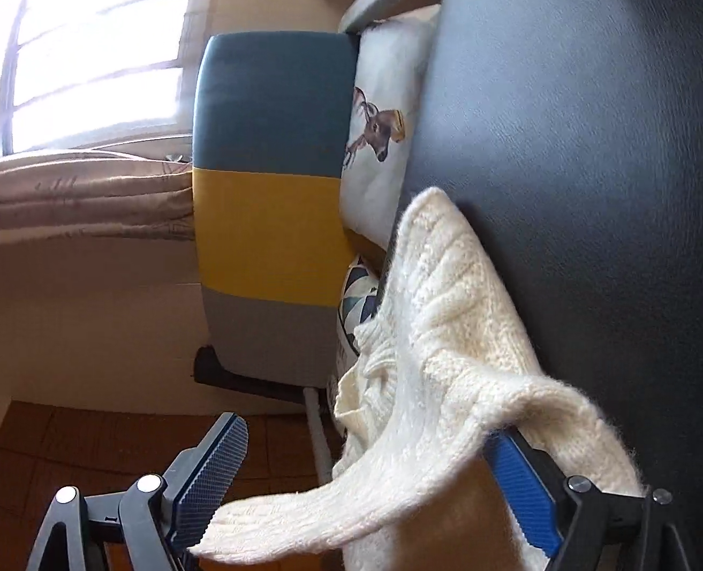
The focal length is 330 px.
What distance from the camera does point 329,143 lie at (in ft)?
2.390

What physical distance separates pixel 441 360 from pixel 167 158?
106.4 centimetres

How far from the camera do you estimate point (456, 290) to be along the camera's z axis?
0.516 ft

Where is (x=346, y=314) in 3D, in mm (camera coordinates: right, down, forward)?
(-13, 71, 797)

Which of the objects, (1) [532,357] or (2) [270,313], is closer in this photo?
(1) [532,357]

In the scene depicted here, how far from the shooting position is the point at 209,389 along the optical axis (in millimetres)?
1439

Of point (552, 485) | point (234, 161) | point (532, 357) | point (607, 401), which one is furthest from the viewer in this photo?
point (234, 161)

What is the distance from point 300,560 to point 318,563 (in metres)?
0.073

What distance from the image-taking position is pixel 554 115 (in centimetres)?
11.2

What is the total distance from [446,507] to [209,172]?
2.818 ft

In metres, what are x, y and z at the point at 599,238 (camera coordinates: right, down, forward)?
(0.091, -0.020, 0.095)

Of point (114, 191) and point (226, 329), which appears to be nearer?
point (114, 191)

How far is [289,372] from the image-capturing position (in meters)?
1.120

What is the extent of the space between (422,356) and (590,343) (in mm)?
79

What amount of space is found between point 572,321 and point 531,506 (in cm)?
7.6

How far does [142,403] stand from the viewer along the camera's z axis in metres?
1.391

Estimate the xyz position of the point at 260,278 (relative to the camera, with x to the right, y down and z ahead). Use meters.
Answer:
(-0.260, -0.024, 0.920)

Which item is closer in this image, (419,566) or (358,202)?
(419,566)

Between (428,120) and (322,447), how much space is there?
3.159ft

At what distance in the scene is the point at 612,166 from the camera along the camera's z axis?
0.283ft

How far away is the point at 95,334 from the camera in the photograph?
114.0cm

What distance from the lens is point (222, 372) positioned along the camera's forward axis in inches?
47.80

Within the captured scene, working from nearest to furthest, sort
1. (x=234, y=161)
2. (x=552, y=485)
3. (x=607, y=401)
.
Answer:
(x=552, y=485) → (x=607, y=401) → (x=234, y=161)
